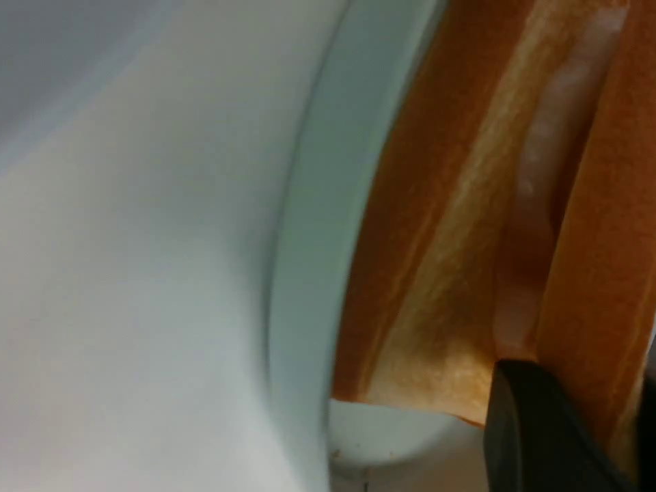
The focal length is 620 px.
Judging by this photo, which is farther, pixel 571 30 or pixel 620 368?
pixel 571 30

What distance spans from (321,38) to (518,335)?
0.077 m

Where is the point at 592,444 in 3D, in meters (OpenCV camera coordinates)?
(0.039, 0.029, 0.090)

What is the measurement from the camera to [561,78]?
125 millimetres

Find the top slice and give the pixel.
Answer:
(625, 204)

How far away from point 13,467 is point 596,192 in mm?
95

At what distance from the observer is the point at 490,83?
0.111 metres

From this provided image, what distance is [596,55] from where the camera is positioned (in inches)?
4.95

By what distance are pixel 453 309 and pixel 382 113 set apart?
0.167 feet

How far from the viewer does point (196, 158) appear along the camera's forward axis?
0.087 meters

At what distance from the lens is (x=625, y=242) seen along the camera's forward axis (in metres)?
0.100

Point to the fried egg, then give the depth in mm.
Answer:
[544, 170], 130 mm

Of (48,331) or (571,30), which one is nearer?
(48,331)

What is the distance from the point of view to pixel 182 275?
91mm

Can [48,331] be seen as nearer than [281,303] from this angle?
Yes

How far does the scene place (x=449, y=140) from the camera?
0.109 metres

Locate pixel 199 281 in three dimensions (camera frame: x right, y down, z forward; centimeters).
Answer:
(-2.0, 0.6, 9.5)

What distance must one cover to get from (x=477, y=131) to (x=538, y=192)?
0.029 meters

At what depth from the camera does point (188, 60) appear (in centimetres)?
8.1
